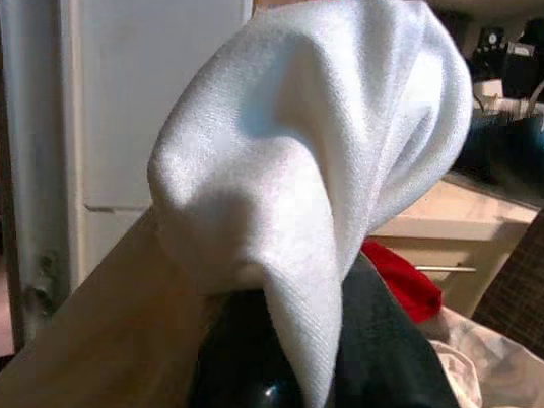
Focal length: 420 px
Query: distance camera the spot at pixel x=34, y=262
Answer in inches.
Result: 14.5 in
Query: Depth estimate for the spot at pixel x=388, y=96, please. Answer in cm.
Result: 6.7 cm
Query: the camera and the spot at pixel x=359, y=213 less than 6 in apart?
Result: yes
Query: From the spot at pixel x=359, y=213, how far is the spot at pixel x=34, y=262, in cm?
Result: 38.4 cm
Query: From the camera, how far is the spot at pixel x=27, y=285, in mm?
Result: 377 mm
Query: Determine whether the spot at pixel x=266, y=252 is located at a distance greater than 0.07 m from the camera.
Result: no
